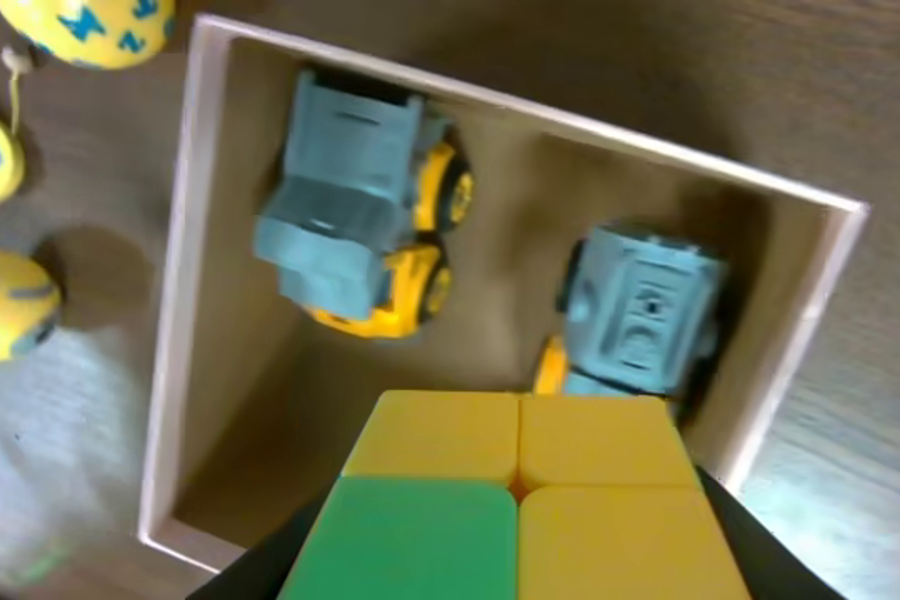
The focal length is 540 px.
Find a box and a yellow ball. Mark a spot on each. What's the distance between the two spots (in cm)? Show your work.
Box: pixel (269, 384), depth ≈ 26.5 cm
Yellow ball: pixel (14, 289), depth ≈ 27.1 cm
Offset in the image plane ≈ 14.0 cm
Depth offset = 27.1 - 26.5 = 0.6 cm
Total distance = √(offset in the image plane² + depth offset²) = √(14.0² + 0.6²) = 14.0 cm
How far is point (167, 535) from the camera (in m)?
0.200
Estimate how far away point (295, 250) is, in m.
0.191
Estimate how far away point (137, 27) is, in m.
0.238
